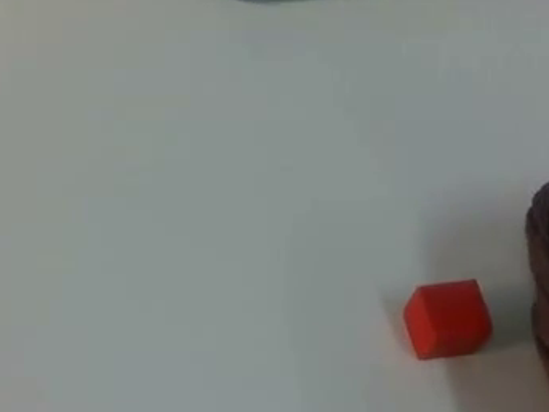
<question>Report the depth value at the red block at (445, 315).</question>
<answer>45.3 cm, roughly.</answer>
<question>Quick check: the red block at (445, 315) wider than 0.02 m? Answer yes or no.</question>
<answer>Yes</answer>
